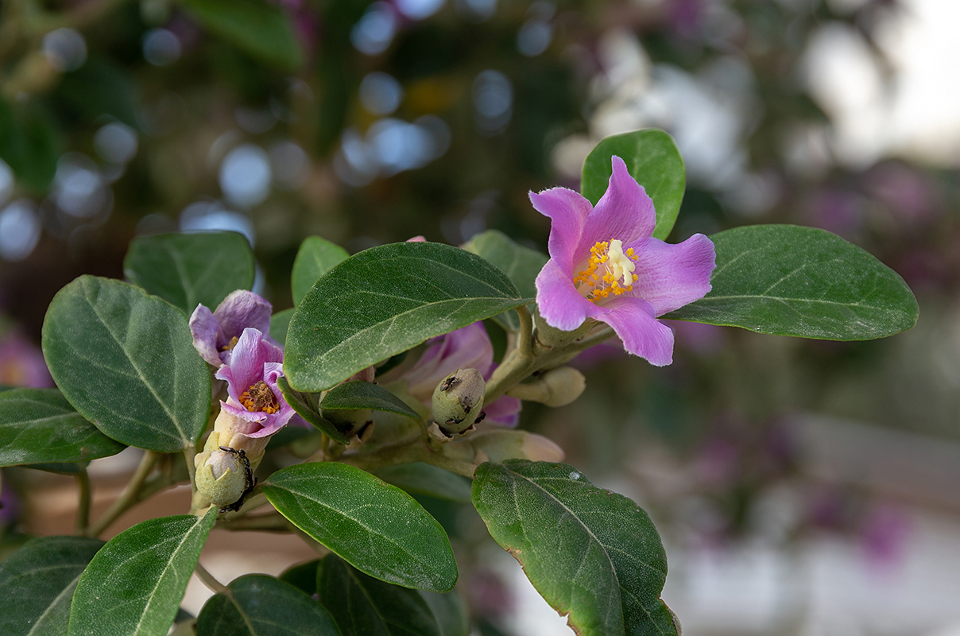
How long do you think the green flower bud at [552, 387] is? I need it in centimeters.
2.3 cm.
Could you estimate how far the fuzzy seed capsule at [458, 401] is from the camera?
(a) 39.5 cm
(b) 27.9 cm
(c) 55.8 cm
(b)
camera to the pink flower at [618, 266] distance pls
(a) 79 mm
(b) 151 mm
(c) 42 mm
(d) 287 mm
(d)
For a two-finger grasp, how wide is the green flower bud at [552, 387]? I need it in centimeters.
1.1 cm.
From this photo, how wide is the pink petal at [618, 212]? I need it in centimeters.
1.7 cm.
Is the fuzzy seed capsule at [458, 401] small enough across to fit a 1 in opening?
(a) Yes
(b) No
(a)
